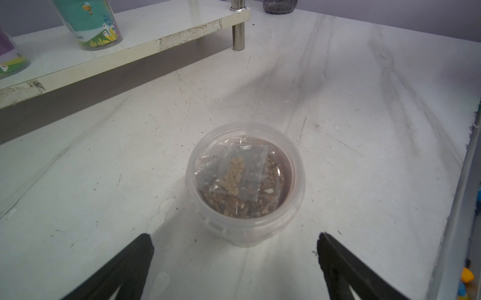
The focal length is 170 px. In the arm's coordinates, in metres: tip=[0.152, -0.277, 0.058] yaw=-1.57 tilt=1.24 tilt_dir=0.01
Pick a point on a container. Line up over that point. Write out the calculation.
Container: at (87, 18)
Spot straight below the gripper: (238, 261)
Offset right in the image ≈ -0.170 m
Offset up in the image ≈ 0.209 m
Image right, in the arm's axes = (cos(yaw), sin(yaw)) = (cos(-1.57), sin(-1.57)) = (0.001, -1.000)
Image up, in the arm's axes = (-sin(yaw), cos(yaw)) = (1.000, 0.001)
Move = offset right × image right + offset up × image up = -0.170 × (0.001, -1.000) + 0.209 × (1.000, 0.001) = (0.209, 0.170) m
Goal = tip + move = (0.152, -0.277) + (0.209, 0.170) = (0.361, -0.107) m
Length of the move = √(0.209² + 0.170²) = 0.269 m
Lined up before moving (within 0.02 m)? 0.269 ≥ 0.02, so no
